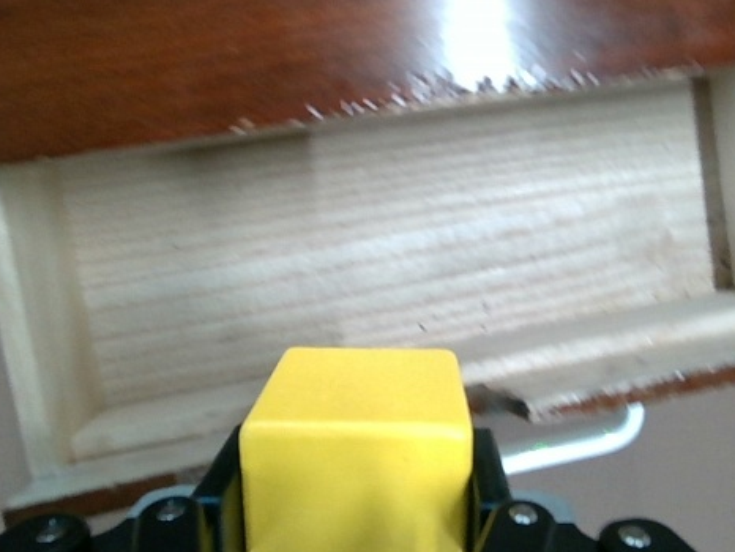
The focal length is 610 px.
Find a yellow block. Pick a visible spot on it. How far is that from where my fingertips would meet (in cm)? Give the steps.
Where the fingertips would meet: at (367, 461), depth ≈ 16.4 cm
Yellow block: at (357, 440), depth ≈ 13.3 cm
Ahead = object depth - fingertip depth = 13.3 - 16.4 = -3.1 cm
Right of the fingertips ≈ 0.0 cm
Down from the fingertips ≈ -1.6 cm
Distance = sqrt(ahead^2 + right^2 + down^2) = sqrt((-3.1)^2 + 0.0^2 + (-1.6)^2) = 3.5 cm
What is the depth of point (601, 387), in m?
0.228
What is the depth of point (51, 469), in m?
0.221
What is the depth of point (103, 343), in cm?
26.9
